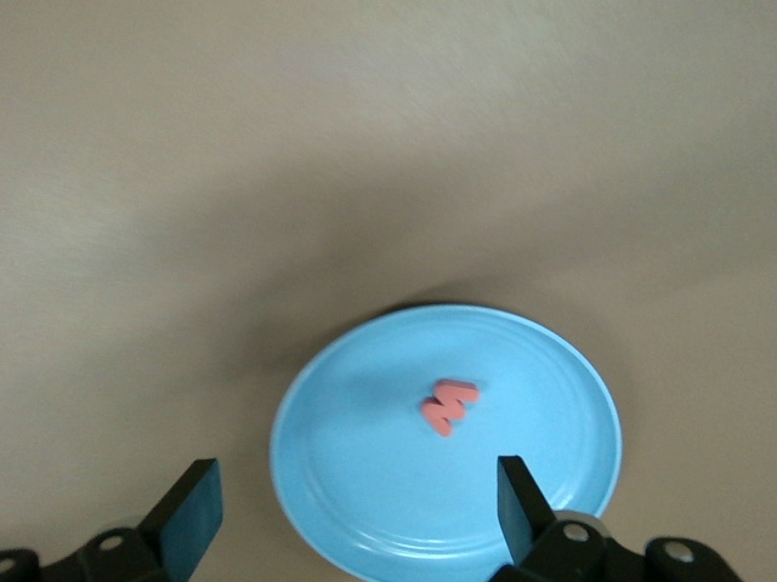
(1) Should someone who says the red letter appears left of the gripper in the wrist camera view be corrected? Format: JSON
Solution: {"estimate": "yes"}
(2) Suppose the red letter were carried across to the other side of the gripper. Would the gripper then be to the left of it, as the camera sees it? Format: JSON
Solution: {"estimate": "no"}
